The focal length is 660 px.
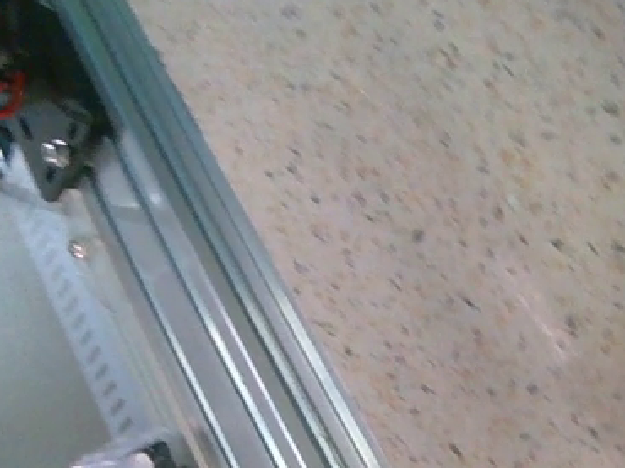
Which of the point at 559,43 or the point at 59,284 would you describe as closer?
the point at 559,43

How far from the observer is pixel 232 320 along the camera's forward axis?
0.290 metres

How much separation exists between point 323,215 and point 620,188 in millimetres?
110

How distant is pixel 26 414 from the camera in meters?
0.443

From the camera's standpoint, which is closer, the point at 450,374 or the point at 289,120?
the point at 450,374

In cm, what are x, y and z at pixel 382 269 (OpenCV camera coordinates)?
(2.5, 1.3, 23.3)

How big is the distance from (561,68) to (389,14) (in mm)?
65

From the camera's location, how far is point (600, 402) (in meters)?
0.181

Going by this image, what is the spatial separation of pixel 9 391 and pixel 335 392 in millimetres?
301

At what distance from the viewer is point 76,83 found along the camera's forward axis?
35.0cm

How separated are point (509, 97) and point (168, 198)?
0.571 feet

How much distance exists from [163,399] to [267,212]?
125mm

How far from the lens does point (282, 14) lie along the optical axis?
0.846 ft

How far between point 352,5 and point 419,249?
8.7 cm

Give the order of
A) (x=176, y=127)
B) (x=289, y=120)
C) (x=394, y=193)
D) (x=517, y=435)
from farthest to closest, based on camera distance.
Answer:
(x=176, y=127) > (x=289, y=120) > (x=394, y=193) > (x=517, y=435)

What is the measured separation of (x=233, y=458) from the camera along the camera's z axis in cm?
29.9

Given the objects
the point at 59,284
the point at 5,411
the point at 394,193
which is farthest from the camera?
the point at 5,411

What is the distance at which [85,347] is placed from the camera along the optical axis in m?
0.383

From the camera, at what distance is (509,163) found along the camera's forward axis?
7.76 inches

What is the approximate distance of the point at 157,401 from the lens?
0.336 meters

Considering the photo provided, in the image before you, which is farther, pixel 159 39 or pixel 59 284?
pixel 59 284

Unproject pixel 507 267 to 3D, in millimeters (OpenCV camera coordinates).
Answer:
(60, 10, 199)

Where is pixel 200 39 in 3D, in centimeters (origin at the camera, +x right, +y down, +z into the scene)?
(-4.7, -8.1, 29.2)
